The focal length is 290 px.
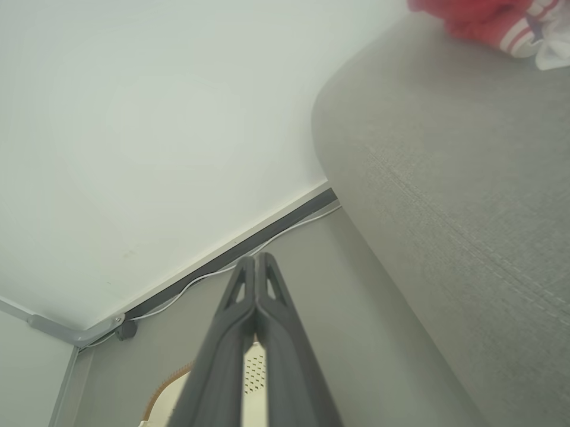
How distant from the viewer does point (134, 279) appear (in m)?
0.840

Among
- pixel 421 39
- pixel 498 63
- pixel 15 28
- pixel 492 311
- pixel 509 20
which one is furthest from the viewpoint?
pixel 15 28

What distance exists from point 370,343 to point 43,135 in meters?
0.759

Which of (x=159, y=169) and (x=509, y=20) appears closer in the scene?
(x=509, y=20)

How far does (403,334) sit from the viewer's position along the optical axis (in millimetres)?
509

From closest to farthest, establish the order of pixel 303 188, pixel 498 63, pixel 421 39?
pixel 498 63
pixel 421 39
pixel 303 188

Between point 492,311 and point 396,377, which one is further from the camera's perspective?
point 396,377

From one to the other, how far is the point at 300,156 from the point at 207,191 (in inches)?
9.77

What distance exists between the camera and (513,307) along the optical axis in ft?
0.587

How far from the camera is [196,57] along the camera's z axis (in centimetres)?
55.9

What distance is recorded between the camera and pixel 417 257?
260 millimetres

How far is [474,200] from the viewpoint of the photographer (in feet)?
0.703

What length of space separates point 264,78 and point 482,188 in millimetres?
509

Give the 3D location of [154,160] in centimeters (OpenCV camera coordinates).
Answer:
(-30.0, -12.2, 64.9)

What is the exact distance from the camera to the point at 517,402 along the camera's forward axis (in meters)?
0.195

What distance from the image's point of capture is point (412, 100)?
30.7cm

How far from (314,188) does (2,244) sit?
0.830 m

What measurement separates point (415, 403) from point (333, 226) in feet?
1.407

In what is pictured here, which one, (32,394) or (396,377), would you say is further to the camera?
(32,394)

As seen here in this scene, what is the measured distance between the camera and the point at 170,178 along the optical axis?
683mm

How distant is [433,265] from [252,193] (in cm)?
57.5

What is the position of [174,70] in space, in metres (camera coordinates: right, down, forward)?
(-0.214, -0.276, 0.559)

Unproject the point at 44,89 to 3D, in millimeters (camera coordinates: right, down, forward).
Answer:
(-453, -236, 511)
